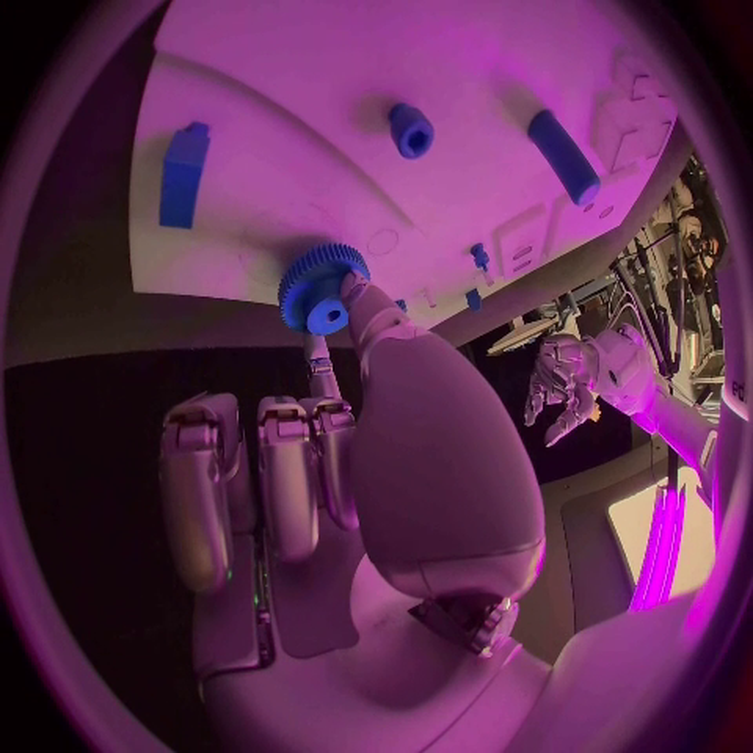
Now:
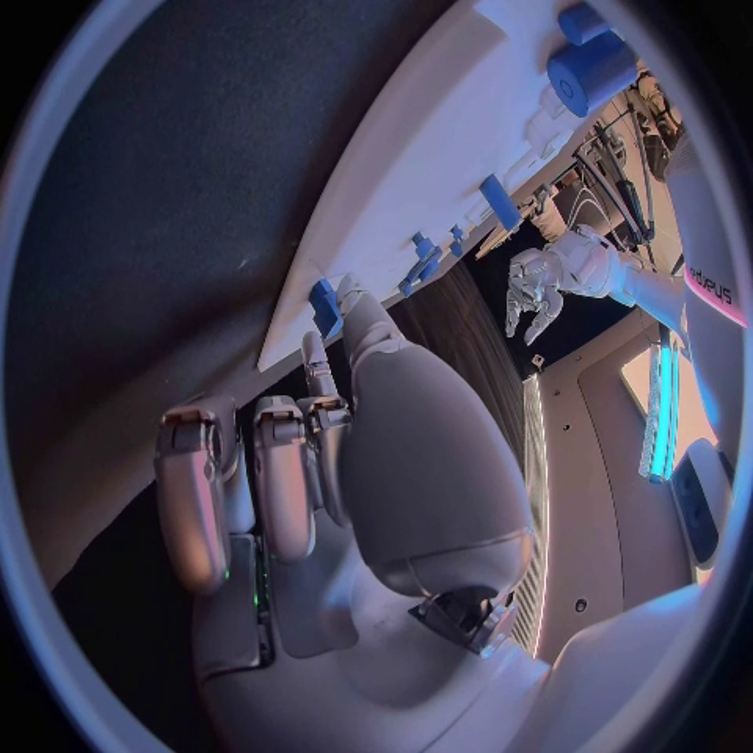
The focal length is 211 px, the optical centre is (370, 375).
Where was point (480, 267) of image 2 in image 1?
[489, 367]
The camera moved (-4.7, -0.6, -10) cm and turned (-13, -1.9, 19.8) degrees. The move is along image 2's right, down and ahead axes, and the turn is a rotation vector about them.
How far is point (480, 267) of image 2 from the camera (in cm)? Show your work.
Same point in image 1: (489, 367)
Lens distortion: too large to triangulate
Estimated depth ≈ 239.3 cm
